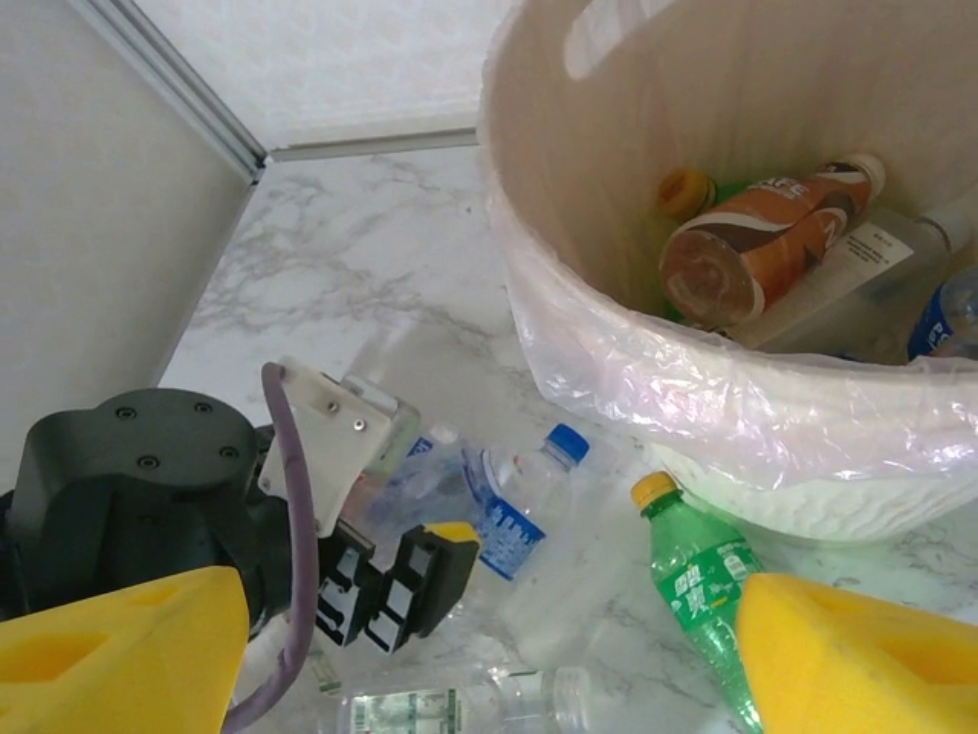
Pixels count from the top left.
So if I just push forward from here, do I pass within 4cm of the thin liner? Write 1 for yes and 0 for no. 0
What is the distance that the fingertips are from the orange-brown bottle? 25.6cm
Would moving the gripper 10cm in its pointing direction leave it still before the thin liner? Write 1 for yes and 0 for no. 0
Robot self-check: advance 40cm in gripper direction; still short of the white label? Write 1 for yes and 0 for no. 0
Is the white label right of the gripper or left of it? right
